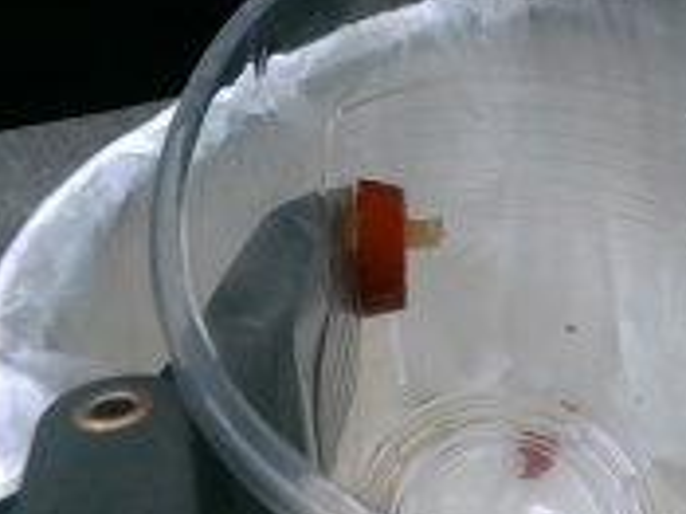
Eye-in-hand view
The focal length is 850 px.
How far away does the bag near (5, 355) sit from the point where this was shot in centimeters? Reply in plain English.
That's 15.7 cm.

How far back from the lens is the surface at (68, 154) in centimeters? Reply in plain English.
Roughly 136.7 cm from the viewpoint.

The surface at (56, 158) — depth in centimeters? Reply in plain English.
137.0 cm.

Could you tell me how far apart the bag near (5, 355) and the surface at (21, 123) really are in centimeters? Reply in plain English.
My estimate is 106.4 cm.

